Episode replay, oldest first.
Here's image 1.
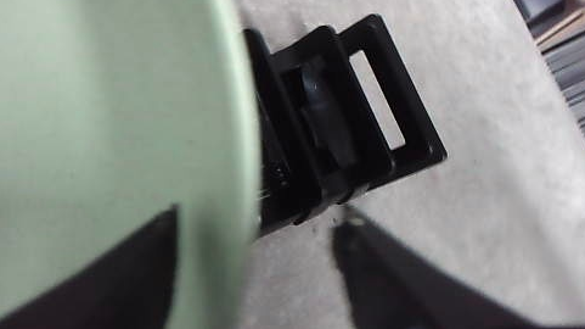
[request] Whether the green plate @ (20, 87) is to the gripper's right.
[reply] No
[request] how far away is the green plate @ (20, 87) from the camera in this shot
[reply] 6.9 inches
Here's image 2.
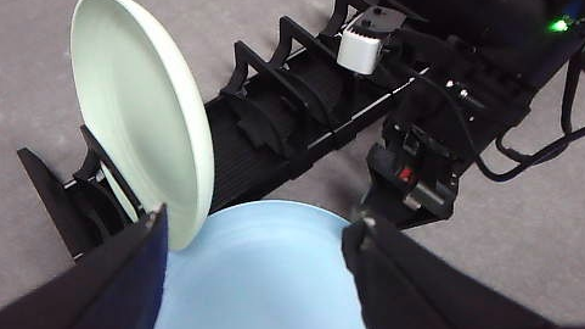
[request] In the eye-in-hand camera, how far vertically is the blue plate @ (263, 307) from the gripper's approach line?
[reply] 8.5 inches down
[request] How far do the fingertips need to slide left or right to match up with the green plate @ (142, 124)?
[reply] 3.8 inches to the left
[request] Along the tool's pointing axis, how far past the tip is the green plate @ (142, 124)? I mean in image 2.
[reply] 12.5 inches
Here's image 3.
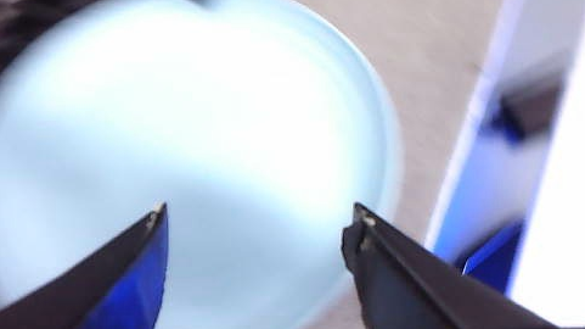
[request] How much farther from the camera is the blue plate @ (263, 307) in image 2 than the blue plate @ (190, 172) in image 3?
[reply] 4.8 inches
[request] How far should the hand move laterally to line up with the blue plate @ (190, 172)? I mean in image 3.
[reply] 1.5 inches to the left
